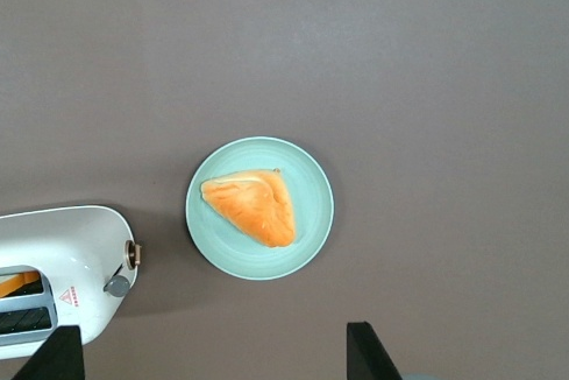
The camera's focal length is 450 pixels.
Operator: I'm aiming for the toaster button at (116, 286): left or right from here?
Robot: left
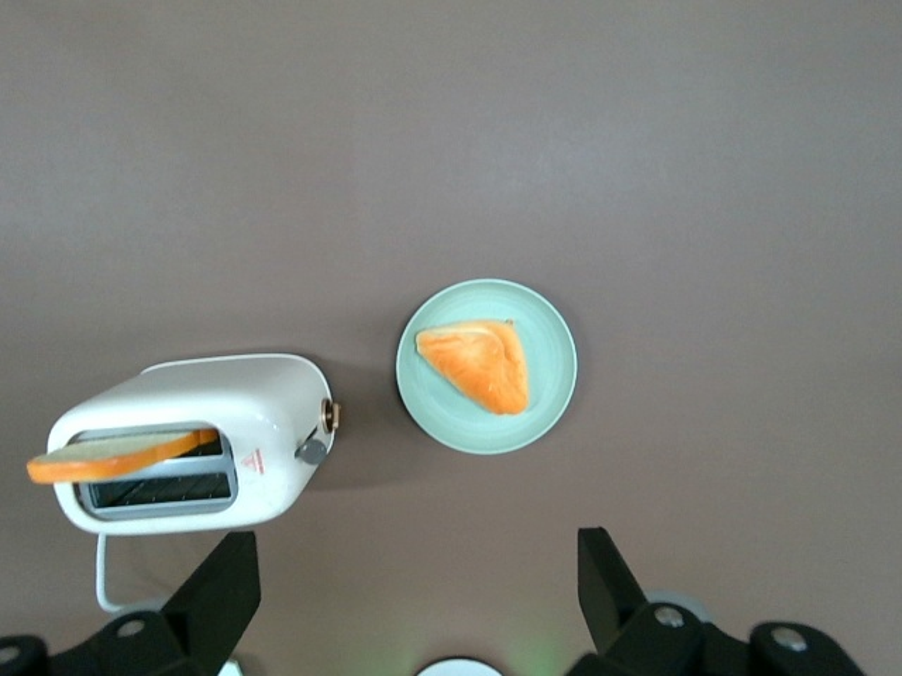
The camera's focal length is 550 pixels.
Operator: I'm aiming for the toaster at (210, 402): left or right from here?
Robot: left
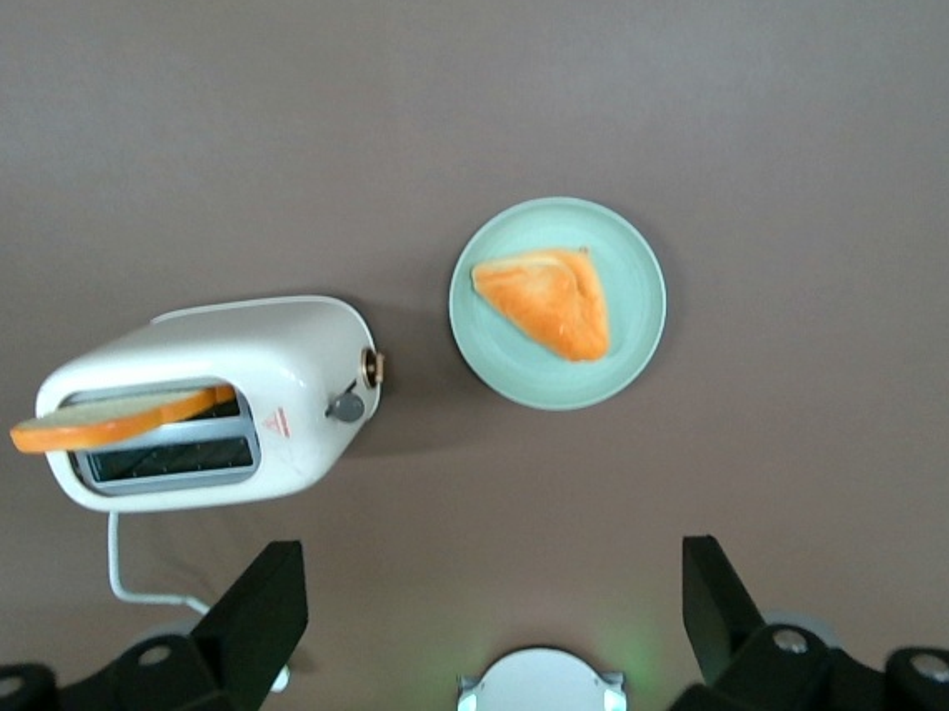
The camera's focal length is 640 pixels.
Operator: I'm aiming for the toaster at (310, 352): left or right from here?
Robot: left
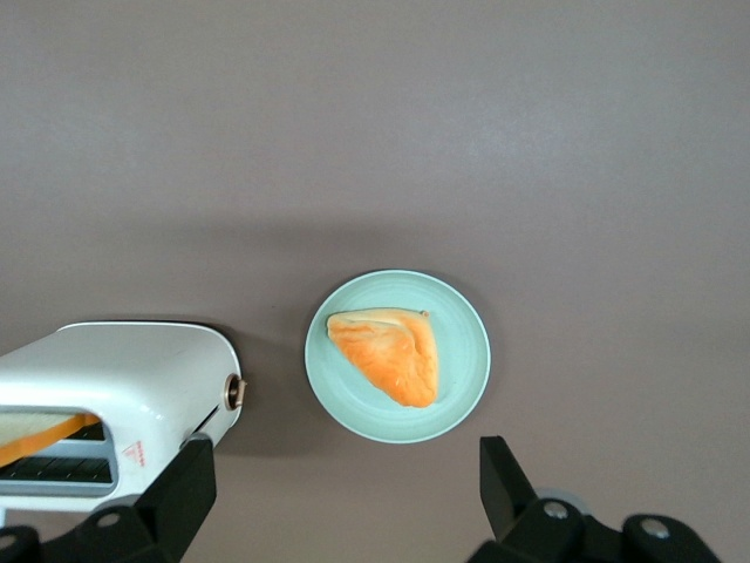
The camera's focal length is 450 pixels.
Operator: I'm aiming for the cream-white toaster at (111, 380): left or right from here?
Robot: left
